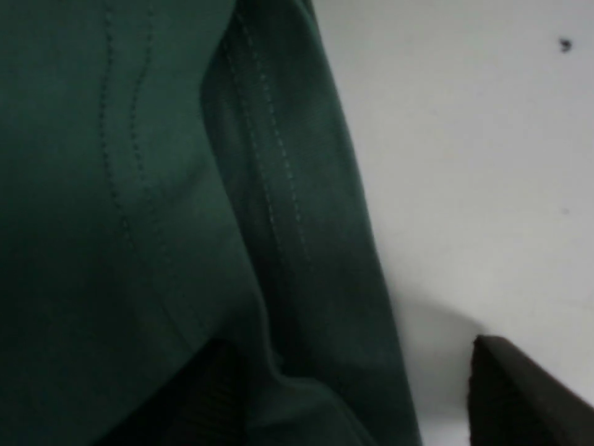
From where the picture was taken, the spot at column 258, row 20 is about 0.12 m away.
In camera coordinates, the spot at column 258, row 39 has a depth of 0.12 m.
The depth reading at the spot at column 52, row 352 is 0.13 m.
